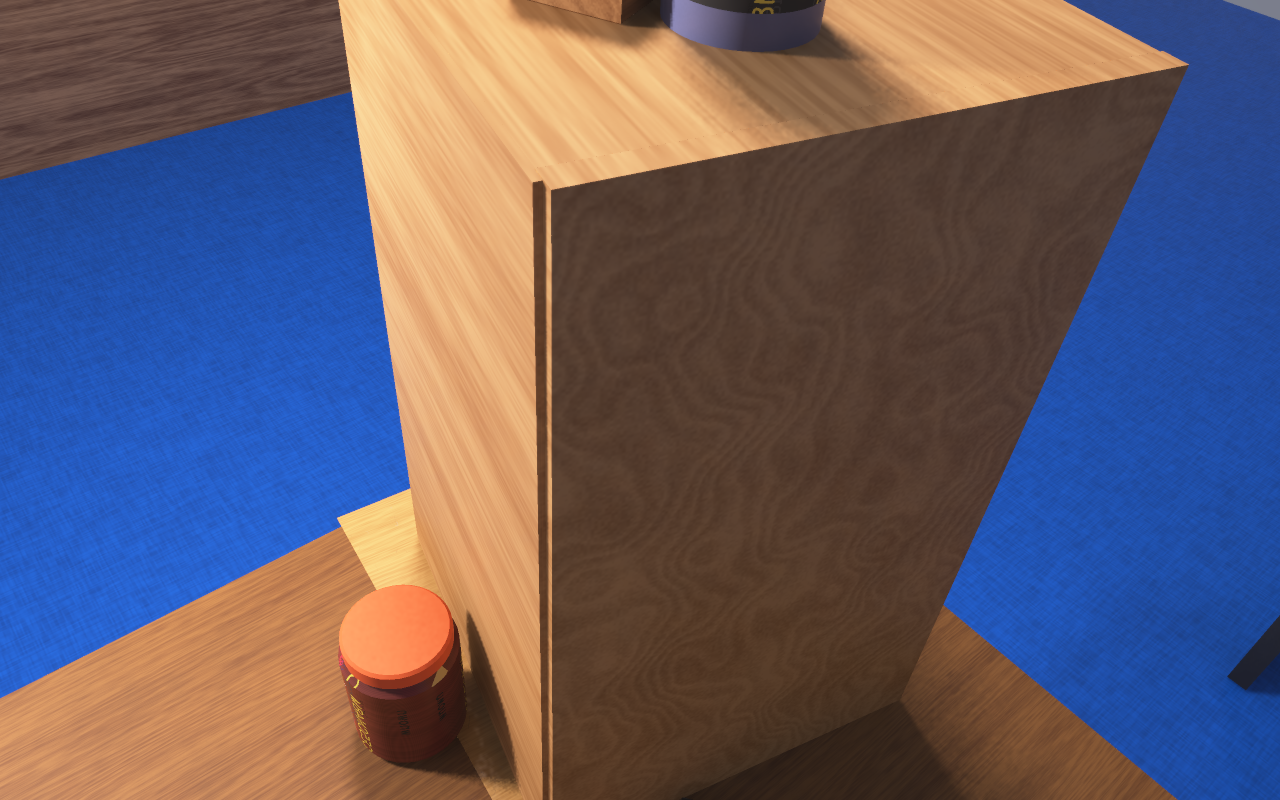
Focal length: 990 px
1. Which one is closer up, the jar at (403, 672) or the spot at (993, 530)? Tell me briefly.
The jar at (403, 672) is closer to the camera.
2. how far away is the spot at (50, 116) from the camera in this shot
Tell me briefly.
It's 273 cm away.
3. Relative to the camera, is the spot at (1116, 11) nearer than the spot at (935, 575)? Reply YES or NO.
NO
4. How much is the distance from the spot at (1116, 11) to the jar at (403, 672)? Tell me briefly.
approx 454 cm
5. Distance of the spot at (529, 191) from the lens? Tell me briefly.
Looks like 31 cm.
6. Could you estimate how far the spot at (928, 660) is from the camera? Tell me briefly.
It's 77 cm away.
